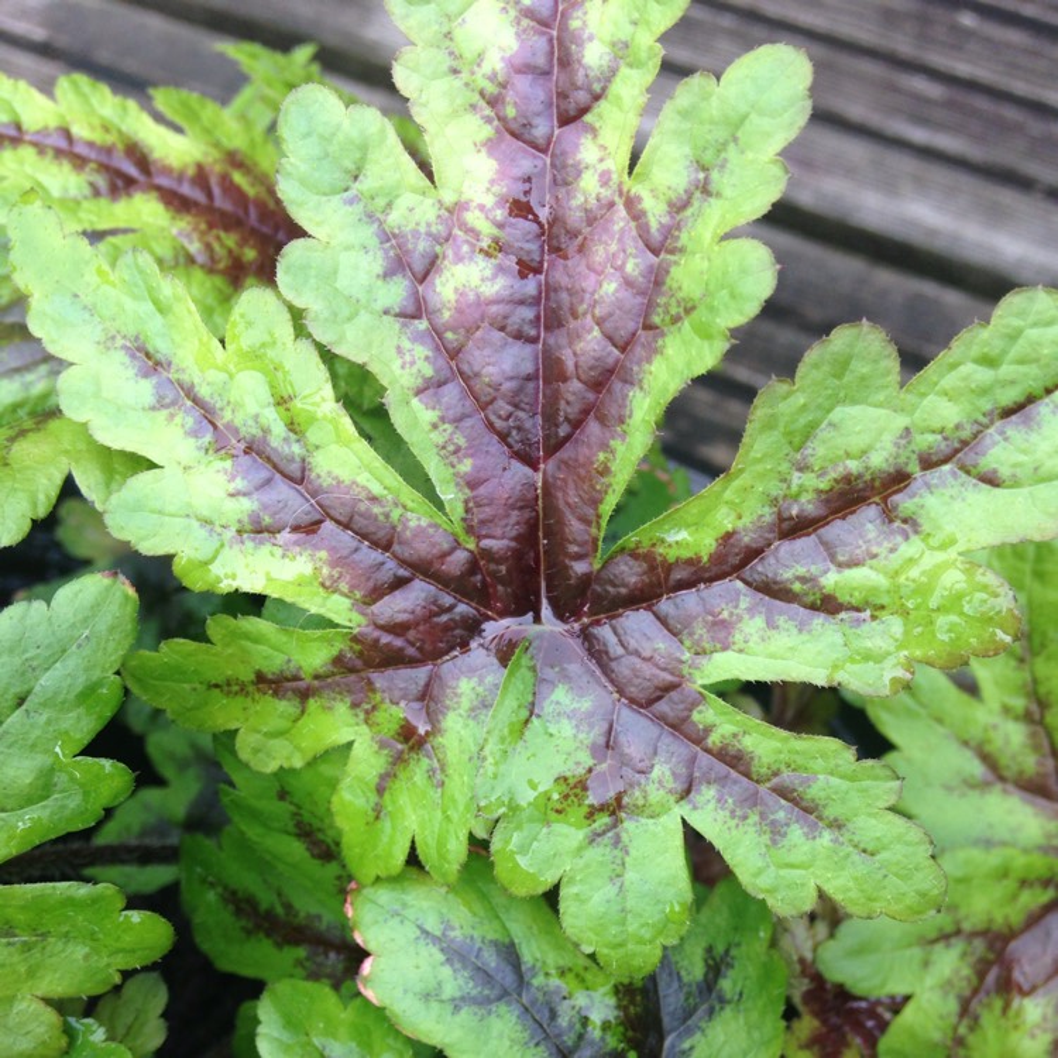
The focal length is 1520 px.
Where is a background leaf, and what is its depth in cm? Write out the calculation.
Position in the image: (274, 879)
Opposite edges: (271, 775), (277, 978)
Apparent size = √((277 − 271)² + (978 − 775)²) = 203 px
Actual size ≈ 2.4 cm
Depth = focal length × actual size ÷ apparent size = 1520 × 2.4 ÷ 203 = 18.0 cm
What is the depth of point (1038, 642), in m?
0.184
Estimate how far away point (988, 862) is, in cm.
18.4
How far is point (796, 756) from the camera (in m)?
0.154
